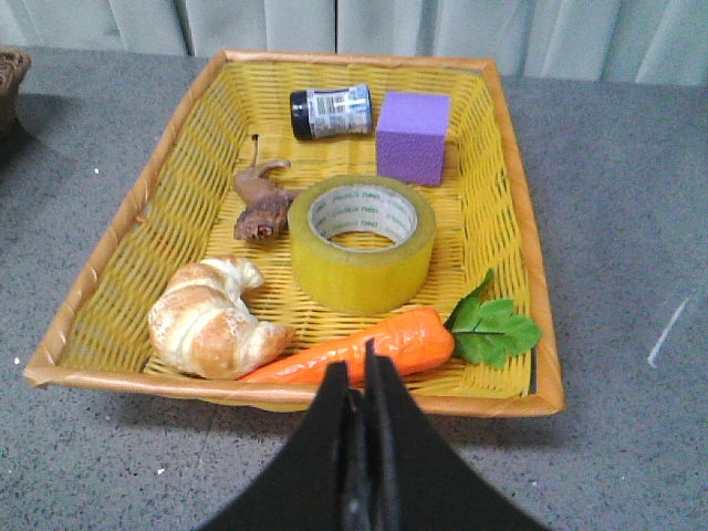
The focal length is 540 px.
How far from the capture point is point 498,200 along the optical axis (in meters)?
0.425

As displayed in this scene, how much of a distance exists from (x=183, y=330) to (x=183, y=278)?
0.042m

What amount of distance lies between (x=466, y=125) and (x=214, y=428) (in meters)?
0.374

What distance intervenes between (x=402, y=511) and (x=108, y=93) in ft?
2.245

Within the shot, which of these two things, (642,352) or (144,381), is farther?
(642,352)

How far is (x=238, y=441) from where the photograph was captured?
33.9 cm

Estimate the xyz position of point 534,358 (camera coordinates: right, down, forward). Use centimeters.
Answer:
(10.6, 6.1, 31.5)

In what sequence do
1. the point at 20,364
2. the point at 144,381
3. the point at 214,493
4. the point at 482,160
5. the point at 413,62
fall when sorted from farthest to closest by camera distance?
the point at 413,62 > the point at 482,160 > the point at 20,364 > the point at 214,493 > the point at 144,381

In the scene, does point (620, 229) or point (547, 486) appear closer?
point (547, 486)

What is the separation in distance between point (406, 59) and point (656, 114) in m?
0.307

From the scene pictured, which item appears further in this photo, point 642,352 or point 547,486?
point 642,352

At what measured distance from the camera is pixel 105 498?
314 millimetres

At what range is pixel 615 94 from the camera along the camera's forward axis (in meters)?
0.667

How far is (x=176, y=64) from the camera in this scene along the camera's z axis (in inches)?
27.60

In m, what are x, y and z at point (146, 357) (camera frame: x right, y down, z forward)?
(-0.133, 0.069, 0.358)

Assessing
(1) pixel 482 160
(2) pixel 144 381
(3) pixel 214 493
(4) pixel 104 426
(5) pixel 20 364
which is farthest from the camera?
(1) pixel 482 160

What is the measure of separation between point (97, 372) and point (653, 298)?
1.301 ft

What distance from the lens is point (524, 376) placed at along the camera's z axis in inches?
12.37

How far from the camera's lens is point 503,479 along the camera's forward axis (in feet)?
1.064

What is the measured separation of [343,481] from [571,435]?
307 mm

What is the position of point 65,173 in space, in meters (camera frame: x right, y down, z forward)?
(-0.276, -0.077, 0.533)

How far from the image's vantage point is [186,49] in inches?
28.30

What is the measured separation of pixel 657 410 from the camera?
0.359 meters
